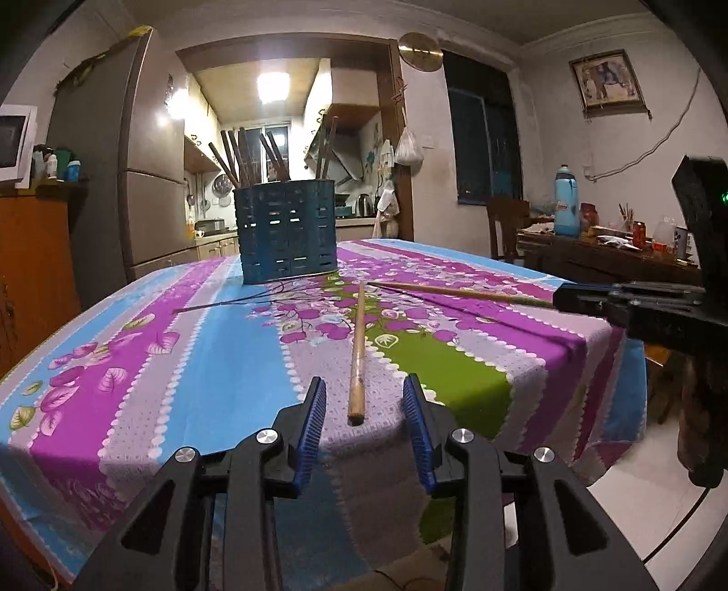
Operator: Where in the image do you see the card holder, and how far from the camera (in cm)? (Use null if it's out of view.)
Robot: null
Operator: Locate a blue slotted utensil holder and estimate the distance from the camera (cm). (Use null if it's out of view.)
Robot: x=285, y=231, 36.9 cm
